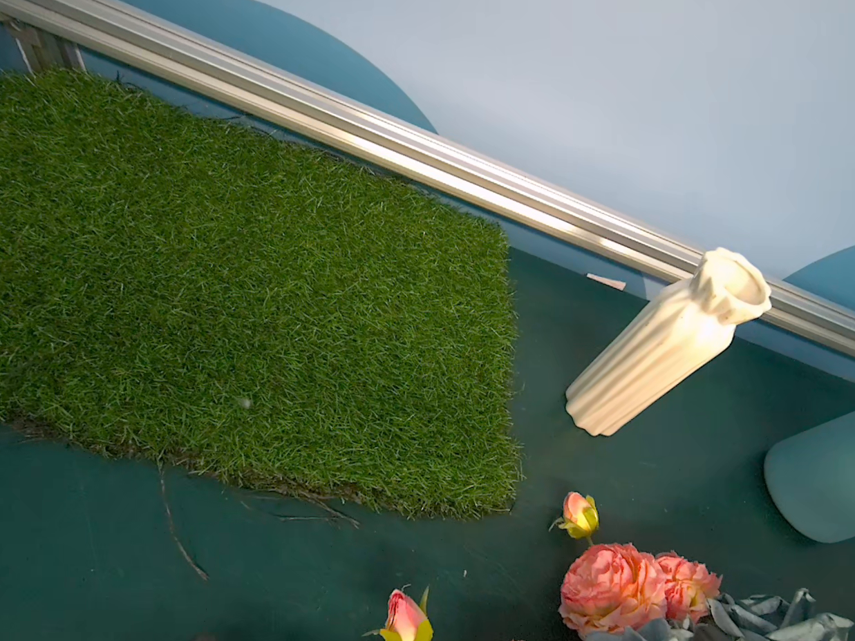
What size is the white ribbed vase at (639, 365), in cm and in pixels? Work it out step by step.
Real span ~ 17.5 cm
Edges: (575, 422), (754, 267)
Span in pixels = sqrt((754 - 575)**2 + (422 - 267)**2) = 237 px
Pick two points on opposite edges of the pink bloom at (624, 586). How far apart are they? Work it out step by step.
Real span ~ 6.8 cm
Edges: (560, 595), (664, 581)
Span in pixels = sqrt((664 - 560)**2 + (595 - 581)**2) = 105 px
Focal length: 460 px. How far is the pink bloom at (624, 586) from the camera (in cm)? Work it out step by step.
Distance from the camera = focal length * real span / span in pixels = 460 * 6.8 / 105 = 29.8 cm
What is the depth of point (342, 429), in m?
0.347
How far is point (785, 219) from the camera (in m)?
0.448
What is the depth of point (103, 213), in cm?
37.2
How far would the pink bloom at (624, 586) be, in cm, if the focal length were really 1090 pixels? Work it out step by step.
Distance from the camera = focal length * real span / span in pixels = 1090 * 6.8 / 105 = 70.6 cm
